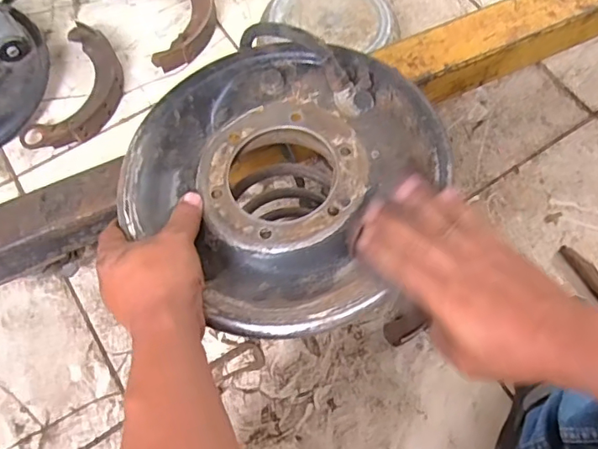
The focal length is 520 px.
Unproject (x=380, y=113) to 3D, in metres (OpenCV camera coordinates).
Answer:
(0.070, -0.096, 0.448)

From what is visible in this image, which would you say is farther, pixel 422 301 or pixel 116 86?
pixel 116 86

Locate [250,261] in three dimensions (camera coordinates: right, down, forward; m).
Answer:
(-0.038, 0.029, 0.412)

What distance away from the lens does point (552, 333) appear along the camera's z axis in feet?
1.063

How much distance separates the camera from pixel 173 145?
471 mm

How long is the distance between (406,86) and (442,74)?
0.229 meters

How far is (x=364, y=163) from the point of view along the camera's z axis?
1.410 ft

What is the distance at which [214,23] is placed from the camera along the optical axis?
2.828ft

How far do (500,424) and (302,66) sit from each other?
48.5 centimetres

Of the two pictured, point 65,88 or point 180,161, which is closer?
point 180,161

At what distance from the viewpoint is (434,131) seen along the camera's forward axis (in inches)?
16.78

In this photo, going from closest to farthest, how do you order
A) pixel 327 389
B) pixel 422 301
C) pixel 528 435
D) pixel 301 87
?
1. pixel 422 301
2. pixel 301 87
3. pixel 528 435
4. pixel 327 389

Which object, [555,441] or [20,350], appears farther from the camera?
[20,350]

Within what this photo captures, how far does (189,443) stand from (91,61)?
2.466ft

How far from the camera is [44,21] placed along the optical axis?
88.0 centimetres

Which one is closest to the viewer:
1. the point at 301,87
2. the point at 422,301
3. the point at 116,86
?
the point at 422,301

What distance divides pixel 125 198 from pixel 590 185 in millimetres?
674

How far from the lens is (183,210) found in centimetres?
41.0

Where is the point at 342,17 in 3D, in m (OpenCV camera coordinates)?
(0.061, -0.291, 0.734)

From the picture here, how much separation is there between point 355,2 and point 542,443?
598mm

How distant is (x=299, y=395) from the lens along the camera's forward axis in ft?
2.160

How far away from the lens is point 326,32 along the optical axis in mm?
727

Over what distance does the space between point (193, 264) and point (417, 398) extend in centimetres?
40.5
